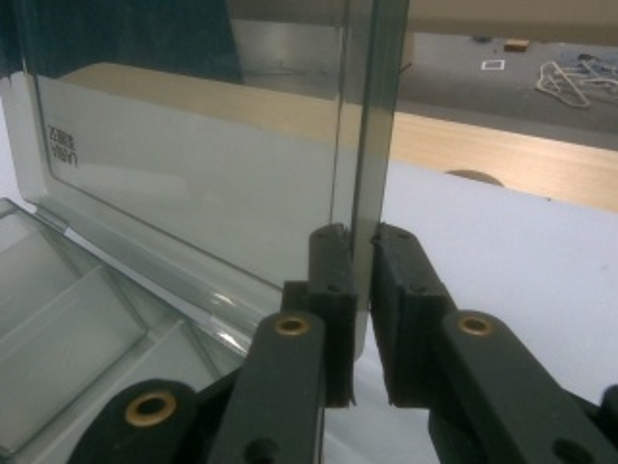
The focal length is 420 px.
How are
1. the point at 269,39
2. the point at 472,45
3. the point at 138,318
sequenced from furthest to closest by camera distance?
1. the point at 472,45
2. the point at 138,318
3. the point at 269,39

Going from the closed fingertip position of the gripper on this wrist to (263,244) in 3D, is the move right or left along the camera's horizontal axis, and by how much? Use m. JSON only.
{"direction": "left", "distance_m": 0.027}

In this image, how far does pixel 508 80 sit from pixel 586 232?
1.877 metres

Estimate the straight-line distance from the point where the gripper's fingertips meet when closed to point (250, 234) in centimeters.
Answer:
4.5

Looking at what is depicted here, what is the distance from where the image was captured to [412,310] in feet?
0.249

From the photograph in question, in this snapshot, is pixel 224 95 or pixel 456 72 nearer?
pixel 224 95

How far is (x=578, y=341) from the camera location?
0.151 metres

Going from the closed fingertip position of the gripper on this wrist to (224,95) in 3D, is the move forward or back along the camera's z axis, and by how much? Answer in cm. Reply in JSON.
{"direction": "forward", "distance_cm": 2.6}

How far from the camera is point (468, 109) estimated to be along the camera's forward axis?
1649 millimetres

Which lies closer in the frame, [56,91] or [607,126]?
[56,91]

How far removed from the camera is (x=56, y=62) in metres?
0.188

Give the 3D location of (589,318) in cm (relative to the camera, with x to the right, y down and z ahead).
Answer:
(10.8, 3.3, 15.7)

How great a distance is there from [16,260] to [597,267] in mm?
244

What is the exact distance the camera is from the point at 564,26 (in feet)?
3.924

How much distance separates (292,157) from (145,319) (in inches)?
3.92

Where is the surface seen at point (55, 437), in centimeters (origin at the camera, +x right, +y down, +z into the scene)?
(-9.2, 7.4, 15.2)

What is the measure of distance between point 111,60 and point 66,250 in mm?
83

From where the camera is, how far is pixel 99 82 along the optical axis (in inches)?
6.96

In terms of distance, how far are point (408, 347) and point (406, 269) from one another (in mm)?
15

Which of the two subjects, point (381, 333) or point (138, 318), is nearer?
point (381, 333)

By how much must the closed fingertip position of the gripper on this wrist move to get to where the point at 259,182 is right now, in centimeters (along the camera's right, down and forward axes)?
(-2.8, -2.5, 2.5)

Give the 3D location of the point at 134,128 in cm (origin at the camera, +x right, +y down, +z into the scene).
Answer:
(-7.1, -4.2, 17.2)

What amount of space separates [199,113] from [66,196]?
97mm

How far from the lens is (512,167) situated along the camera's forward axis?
0.271 m

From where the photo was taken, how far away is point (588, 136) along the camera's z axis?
4.573 feet

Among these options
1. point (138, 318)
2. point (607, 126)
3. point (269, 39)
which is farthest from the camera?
point (607, 126)

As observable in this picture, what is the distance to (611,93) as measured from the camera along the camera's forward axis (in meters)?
1.552
